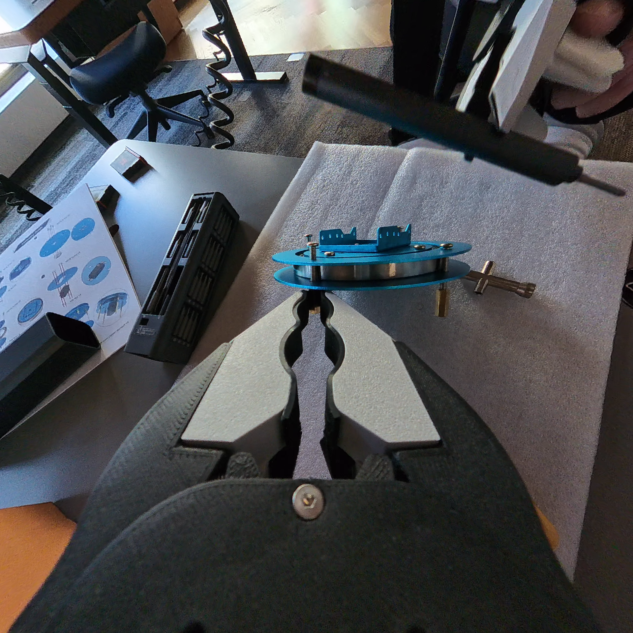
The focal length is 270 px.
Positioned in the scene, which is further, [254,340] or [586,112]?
[586,112]

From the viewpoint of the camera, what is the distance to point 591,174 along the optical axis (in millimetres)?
202

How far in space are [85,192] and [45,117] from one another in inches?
118.01

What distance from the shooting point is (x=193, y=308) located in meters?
0.24

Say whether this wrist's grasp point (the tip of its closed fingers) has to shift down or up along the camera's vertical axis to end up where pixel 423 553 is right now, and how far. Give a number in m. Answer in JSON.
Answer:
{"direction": "down", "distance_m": 0.053}

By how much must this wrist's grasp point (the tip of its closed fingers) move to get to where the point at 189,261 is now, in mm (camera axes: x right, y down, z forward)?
(-113, -35, 84)

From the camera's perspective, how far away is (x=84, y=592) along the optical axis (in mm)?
40

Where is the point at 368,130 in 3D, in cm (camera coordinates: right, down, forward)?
(25.8, -92.6, 131.9)

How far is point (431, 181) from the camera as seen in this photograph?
0.789ft

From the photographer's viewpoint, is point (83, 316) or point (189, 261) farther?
point (83, 316)

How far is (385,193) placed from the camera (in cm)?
25.0

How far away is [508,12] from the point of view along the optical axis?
0.17 m

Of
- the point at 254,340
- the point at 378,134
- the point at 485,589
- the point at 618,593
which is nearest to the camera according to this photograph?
the point at 485,589

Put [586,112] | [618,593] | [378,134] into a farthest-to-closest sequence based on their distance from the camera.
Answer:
[378,134], [586,112], [618,593]

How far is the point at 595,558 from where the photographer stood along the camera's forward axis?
131 millimetres

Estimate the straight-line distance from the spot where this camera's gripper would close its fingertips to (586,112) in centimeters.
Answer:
24.3

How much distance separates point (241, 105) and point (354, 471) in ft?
7.20

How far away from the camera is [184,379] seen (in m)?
0.08

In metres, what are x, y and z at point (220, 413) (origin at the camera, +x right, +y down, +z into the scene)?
(-0.026, 0.026, 0.071)

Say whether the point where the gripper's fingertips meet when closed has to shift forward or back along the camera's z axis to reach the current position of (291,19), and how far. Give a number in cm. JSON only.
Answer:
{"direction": "forward", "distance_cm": 183.0}

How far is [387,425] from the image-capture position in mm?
68

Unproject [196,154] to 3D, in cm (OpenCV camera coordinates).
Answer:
(-16.8, -22.8, 37.3)

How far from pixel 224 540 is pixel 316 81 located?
0.600ft

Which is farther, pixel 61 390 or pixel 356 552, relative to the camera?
pixel 61 390

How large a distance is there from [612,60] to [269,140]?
5.472 ft

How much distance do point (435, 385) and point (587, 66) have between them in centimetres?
19.4

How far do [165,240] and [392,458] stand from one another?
350 mm
